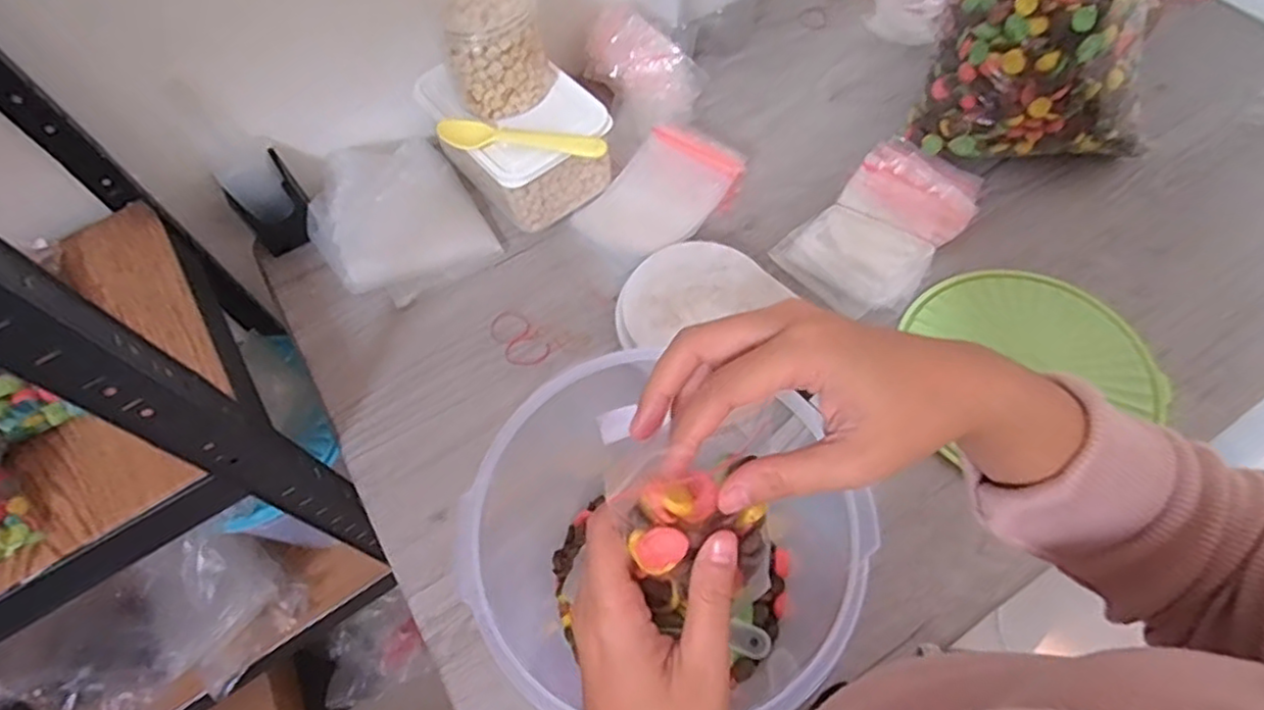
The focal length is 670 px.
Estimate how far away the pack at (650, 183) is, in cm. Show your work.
Opposite edges: (713, 139), (608, 251)
Actual size across the line of sight ≈ 15.4 cm
Size in the image = √((713 − 608)² + (251 − 139)²) = 154 px
Distance = focal length × actual size / size in the image = 670 × 15.4 / 154 = 67.0 cm
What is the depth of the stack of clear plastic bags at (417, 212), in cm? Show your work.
Opposite edges: (345, 148), (432, 287)
Actual size across the line of sight ≈ 16.6 cm
Size in the image = √((432 − 345)² + (287 − 148)²) = 164 px
Distance = focal length × actual size / size in the image = 670 × 16.6 / 164 = 67.8 cm
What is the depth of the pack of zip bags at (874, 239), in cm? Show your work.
Opposite edges: (940, 158), (826, 304)
Actual size across the line of sight ≈ 17.9 cm
Size in the image = √((940 − 826)² + (304 − 158)²) = 185 px
Distance = focal length × actual size / size in the image = 670 × 17.9 / 185 = 64.8 cm
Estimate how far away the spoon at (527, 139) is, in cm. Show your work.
Opposite edges: (436, 132), (607, 144)
Actual size across the line of sight ≈ 15.9 cm
Size in the image = √((607 − 436)² + (144 − 132)²) = 171 px
Distance = focal length × actual size / size in the image = 670 × 15.9 / 171 = 62.3 cm
